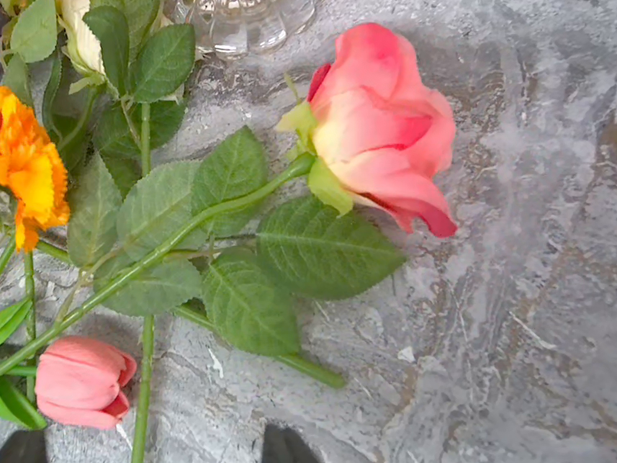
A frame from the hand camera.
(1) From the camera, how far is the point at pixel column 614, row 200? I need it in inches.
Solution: 9.5
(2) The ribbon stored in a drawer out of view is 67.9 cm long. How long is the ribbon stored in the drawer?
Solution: 67.9 cm
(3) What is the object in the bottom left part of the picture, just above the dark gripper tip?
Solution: A pink tulip
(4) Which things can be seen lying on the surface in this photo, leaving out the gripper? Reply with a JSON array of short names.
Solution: ["pink rose", "pink tulip", "orange flower", "cream flower", "clear glass object"]
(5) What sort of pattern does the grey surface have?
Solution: Mottled, marble-like streaks
